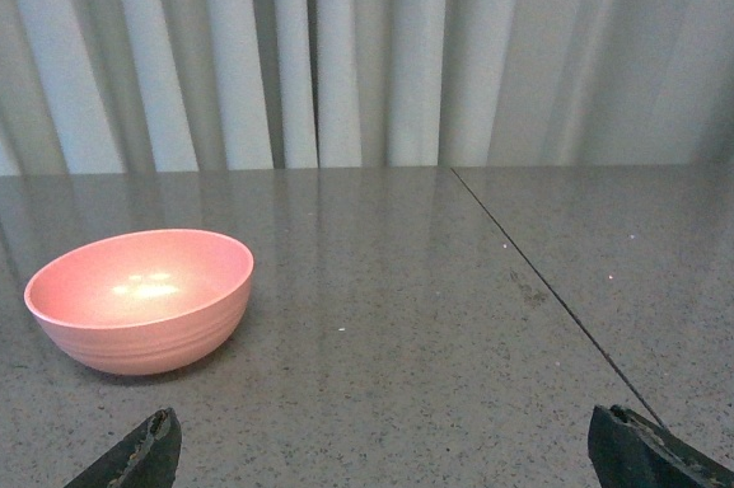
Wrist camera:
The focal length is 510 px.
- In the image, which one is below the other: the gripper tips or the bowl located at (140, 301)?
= The gripper tips.
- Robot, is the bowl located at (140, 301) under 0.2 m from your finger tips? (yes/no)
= No.
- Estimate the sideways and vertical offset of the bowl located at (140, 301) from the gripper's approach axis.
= Left 0.146 m; down 0.112 m.
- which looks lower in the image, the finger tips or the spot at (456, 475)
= The spot at (456, 475).
